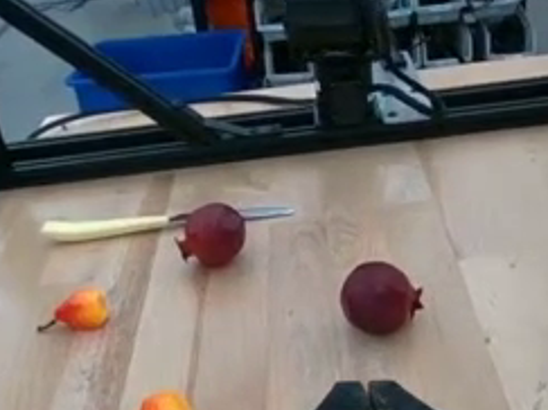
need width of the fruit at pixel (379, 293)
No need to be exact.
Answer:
Approx. 5 centimetres
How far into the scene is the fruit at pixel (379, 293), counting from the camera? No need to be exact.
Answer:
Approx. 46 centimetres
